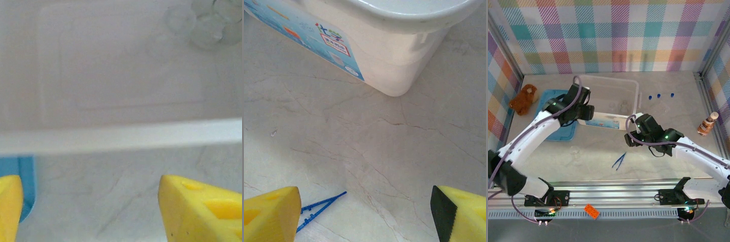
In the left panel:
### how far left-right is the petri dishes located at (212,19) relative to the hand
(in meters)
0.157 m to the right

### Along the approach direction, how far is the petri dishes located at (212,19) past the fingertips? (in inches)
9.5 in

